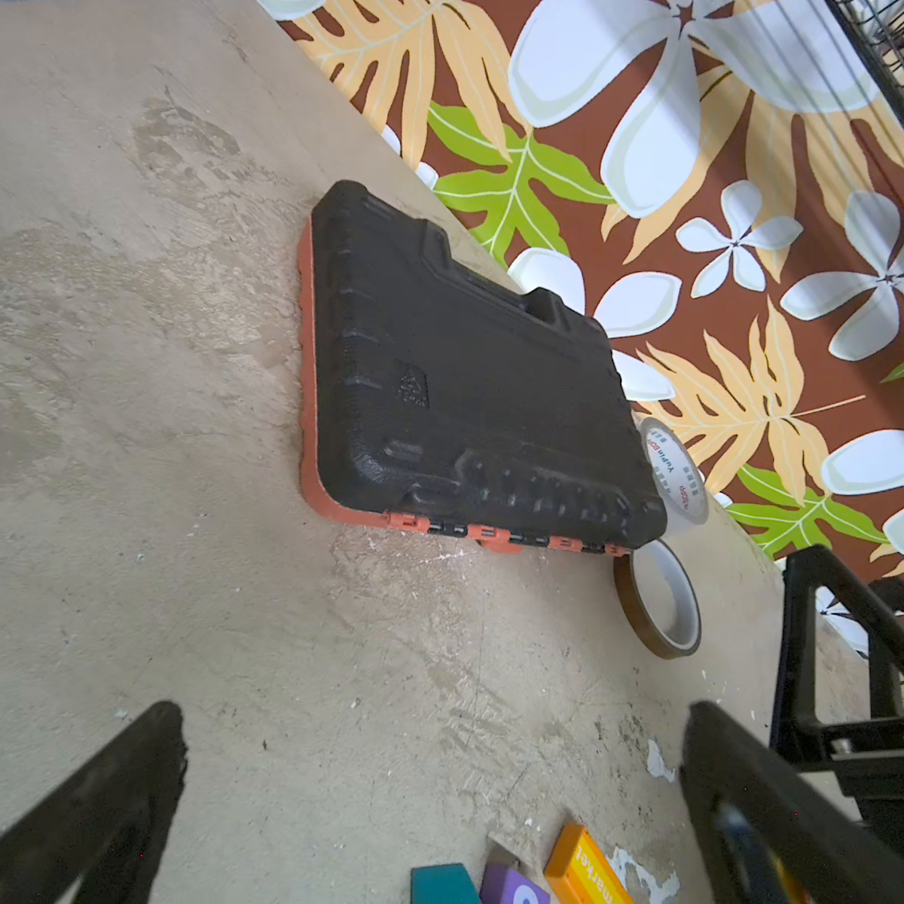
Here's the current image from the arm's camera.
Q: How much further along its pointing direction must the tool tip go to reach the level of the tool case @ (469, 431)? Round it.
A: About 18cm, forward only.
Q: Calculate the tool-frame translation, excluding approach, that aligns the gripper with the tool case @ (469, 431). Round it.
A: You'd move 2cm to the right and 3cm down.
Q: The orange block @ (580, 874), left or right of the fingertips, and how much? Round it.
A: From here, 7cm to the right.
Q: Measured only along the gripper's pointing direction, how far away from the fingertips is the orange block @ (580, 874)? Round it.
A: Approx. 7cm.
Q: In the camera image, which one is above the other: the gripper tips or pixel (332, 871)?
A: The gripper tips appear above pixel (332, 871) in the camera image.
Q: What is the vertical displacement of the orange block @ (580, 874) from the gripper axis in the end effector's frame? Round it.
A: Shift 20cm down to line up.
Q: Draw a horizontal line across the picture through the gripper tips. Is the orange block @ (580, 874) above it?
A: No.
